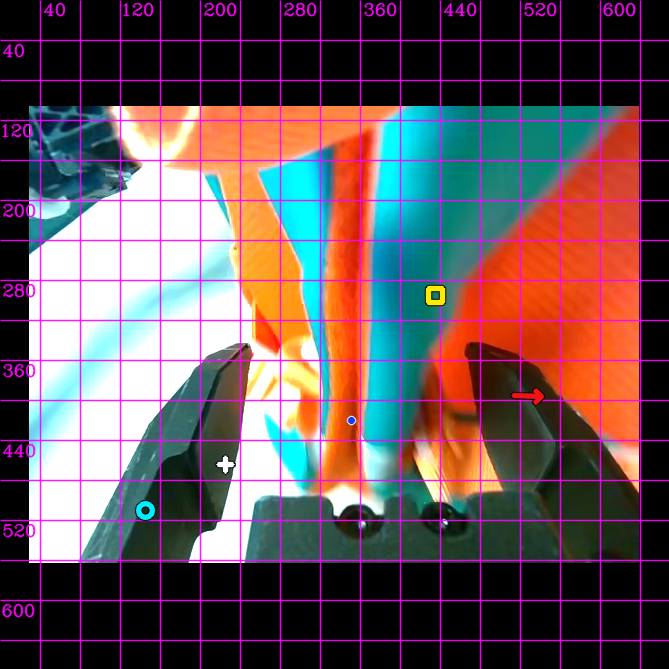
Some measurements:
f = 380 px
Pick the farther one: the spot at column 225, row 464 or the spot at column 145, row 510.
The spot at column 225, row 464.
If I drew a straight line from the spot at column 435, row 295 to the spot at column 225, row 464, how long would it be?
Approx. 0.068 metres.
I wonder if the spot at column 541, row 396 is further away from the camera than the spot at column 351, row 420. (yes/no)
No.
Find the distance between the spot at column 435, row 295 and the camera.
Approx. 0.088 metres.
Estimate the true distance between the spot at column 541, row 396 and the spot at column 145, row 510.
Approx. 0.087 metres.
